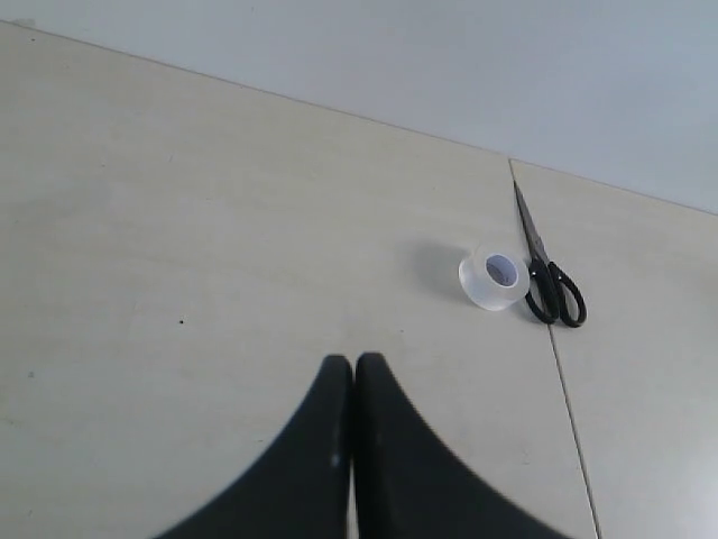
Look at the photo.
Prompt: Tell me which of the spot at (592, 243) and the spot at (71, 56) sits nearer to the lens.
Response: The spot at (71, 56)

Prompt: which one closer to camera, the spot at (336, 225) or the spot at (137, 446)?
Response: The spot at (137, 446)

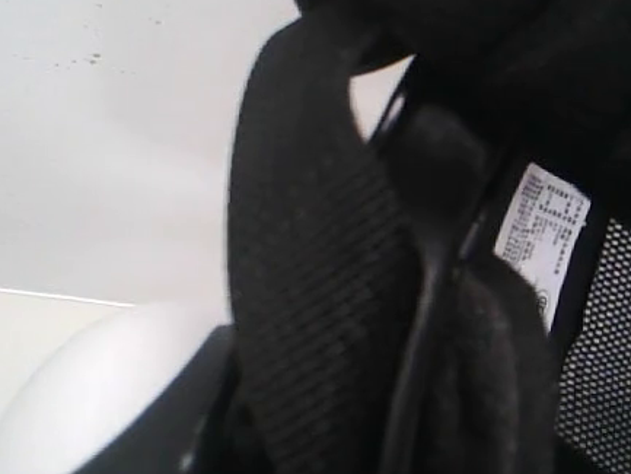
Prompt: Tell me which of the spot at (147, 270) and the spot at (130, 140) sits nearer to the lens.
Response: The spot at (130, 140)

Prompt: which one closer to camera, the spot at (179, 79) or the spot at (171, 169)?
Response: The spot at (179, 79)

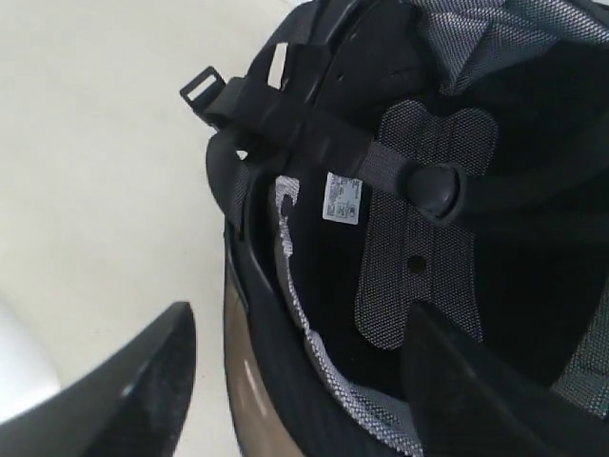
Prompt: Tell me which of the spot at (136, 47) and the spot at (498, 291) sits nearer to the lens.
Response: The spot at (498, 291)

Prompt: which one closer to camera, the spot at (561, 215) or the spot at (422, 418)?
Response: The spot at (422, 418)

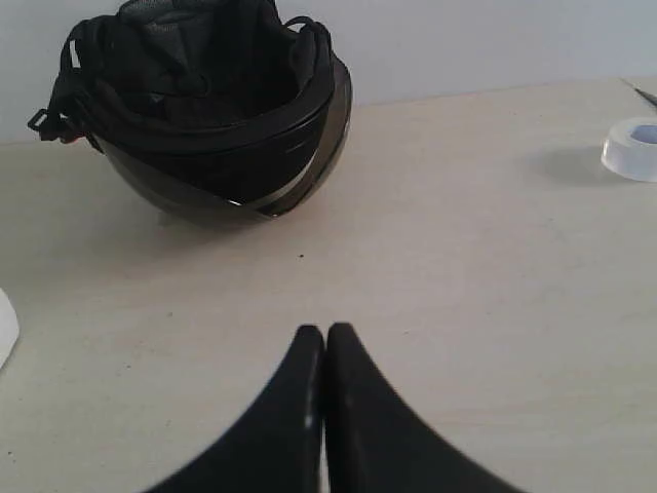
Prompt: Tell me which of the spot at (325, 271) and the black helmet at (205, 113) sits nearer to the lens.
Response: The spot at (325, 271)

Prompt: which one closer to camera, the spot at (238, 125) or the spot at (572, 357)?
Response: The spot at (572, 357)

